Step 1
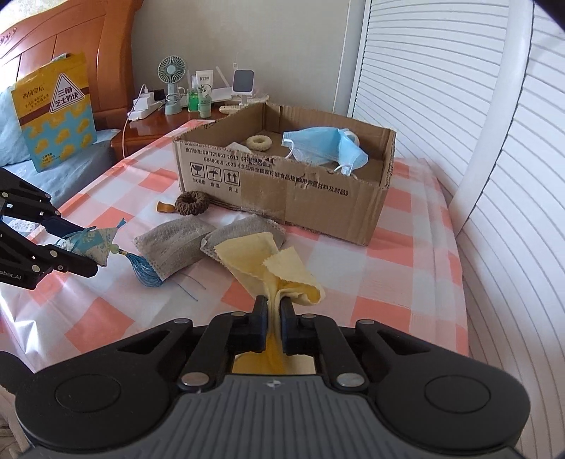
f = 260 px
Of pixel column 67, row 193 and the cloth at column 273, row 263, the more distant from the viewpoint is pixel column 67, row 193.
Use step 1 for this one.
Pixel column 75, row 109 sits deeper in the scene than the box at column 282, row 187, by 275 mm.
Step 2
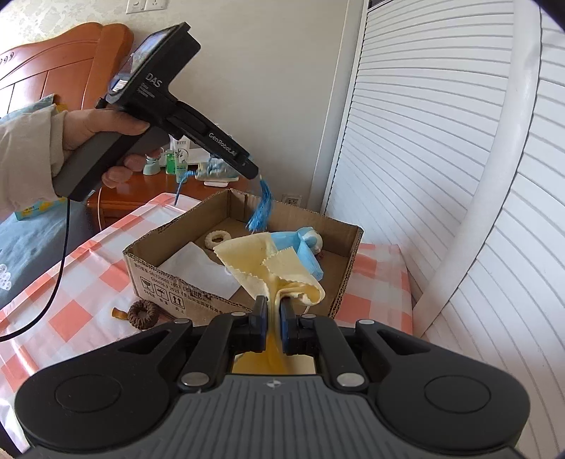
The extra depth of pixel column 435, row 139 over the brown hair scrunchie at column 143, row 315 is 95 mm.
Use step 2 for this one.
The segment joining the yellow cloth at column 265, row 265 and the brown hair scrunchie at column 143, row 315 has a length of 231 mm.
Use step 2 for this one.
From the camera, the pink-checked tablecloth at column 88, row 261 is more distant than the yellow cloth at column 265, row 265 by 213 mm.
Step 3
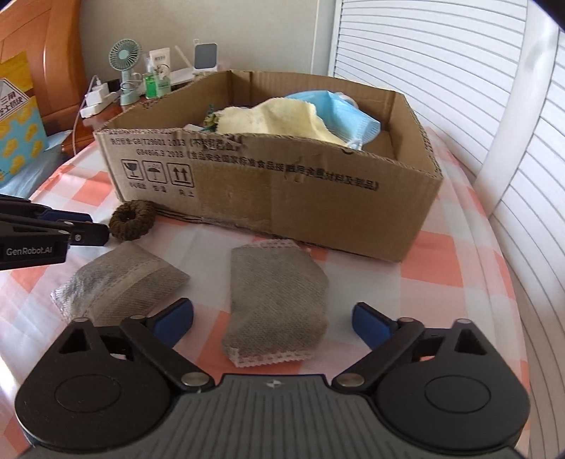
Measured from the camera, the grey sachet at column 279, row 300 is 138 mm away.
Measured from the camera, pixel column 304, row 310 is 132 mm away.
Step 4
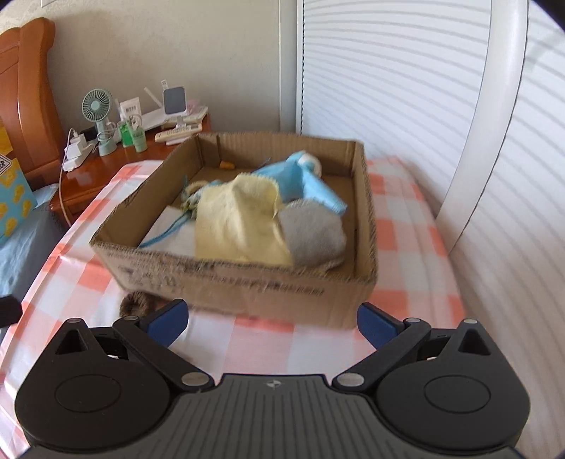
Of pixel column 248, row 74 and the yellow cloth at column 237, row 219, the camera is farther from pixel column 248, row 74.
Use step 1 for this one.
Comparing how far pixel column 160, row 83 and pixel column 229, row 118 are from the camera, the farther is pixel column 160, row 83.
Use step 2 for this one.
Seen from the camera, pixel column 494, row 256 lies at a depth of 230 mm.
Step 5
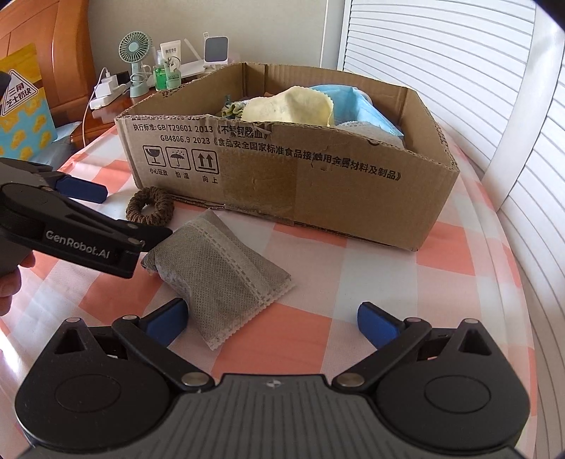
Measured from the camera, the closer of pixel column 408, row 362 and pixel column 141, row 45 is pixel column 408, row 362.
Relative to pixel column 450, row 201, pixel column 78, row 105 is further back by 340 mm.
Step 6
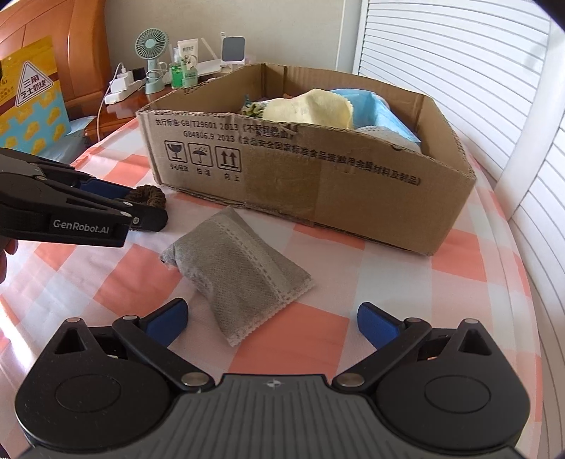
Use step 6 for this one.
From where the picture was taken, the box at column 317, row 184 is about 168 mm away.
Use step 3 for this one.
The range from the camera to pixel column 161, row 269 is 154 mm.
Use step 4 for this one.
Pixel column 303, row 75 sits 774 mm from the camera.
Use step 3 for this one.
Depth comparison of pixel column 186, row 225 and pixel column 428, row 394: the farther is pixel column 186, row 225.
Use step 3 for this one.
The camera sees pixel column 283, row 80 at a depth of 320 mm.
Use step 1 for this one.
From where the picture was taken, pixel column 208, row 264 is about 252 mm away.
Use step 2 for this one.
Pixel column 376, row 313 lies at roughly 355 mm from the camera.
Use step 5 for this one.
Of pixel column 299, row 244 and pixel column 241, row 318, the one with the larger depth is pixel column 299, row 244.
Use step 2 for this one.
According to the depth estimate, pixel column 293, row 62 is 807 mm from the camera.
